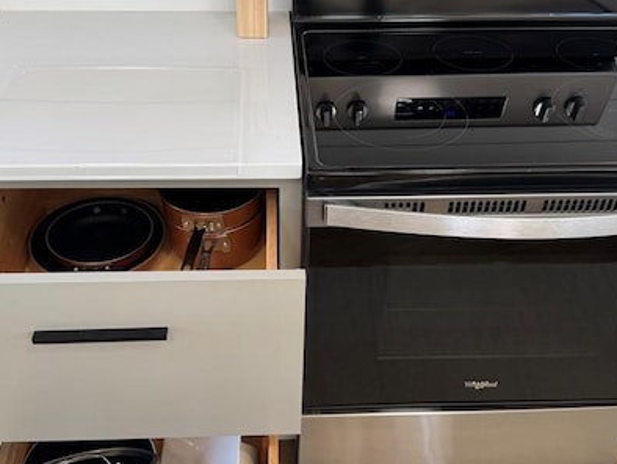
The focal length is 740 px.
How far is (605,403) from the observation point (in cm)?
140

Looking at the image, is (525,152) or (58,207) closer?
(525,152)

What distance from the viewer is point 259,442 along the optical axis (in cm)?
129

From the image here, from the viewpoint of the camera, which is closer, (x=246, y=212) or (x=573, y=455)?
(x=246, y=212)

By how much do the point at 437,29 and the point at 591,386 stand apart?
724 mm

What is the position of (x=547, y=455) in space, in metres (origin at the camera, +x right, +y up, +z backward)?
(0.49, -0.46, -1.53)

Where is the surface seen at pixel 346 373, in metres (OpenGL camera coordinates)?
(0.07, -0.24, -1.28)

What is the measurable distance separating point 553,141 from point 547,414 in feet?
1.90

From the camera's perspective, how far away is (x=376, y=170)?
1.02 meters

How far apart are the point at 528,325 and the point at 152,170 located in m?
0.67

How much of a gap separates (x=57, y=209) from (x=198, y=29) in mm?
424

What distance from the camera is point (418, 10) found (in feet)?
4.55

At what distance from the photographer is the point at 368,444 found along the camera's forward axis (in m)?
1.45

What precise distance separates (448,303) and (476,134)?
10.8 inches

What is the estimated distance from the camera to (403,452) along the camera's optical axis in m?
1.48

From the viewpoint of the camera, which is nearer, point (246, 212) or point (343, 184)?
point (343, 184)

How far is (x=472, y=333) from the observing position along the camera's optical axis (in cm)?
124

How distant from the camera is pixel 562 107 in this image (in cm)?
119

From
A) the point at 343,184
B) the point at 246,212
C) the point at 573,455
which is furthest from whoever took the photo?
the point at 573,455

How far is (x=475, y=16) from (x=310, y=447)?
89 centimetres

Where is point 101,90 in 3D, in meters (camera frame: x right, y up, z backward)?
(-0.33, 0.23, -1.18)

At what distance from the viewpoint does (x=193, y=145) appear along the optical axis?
106 cm

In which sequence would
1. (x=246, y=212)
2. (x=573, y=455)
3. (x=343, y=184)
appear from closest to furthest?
(x=343, y=184) → (x=246, y=212) → (x=573, y=455)
